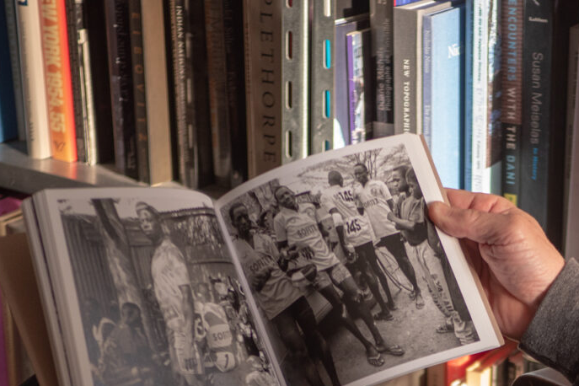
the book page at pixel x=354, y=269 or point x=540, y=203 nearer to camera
The book page at pixel x=354, y=269, it seems.
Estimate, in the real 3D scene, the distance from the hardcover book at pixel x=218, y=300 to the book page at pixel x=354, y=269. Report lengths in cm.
Close to 12.4 centimeters.
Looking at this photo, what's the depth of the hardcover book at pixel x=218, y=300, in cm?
I'd say 113.5 centimeters.
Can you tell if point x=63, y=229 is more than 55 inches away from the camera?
No
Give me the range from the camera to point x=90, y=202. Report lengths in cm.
Looks like 110.8 centimeters.
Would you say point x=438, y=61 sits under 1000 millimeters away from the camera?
No
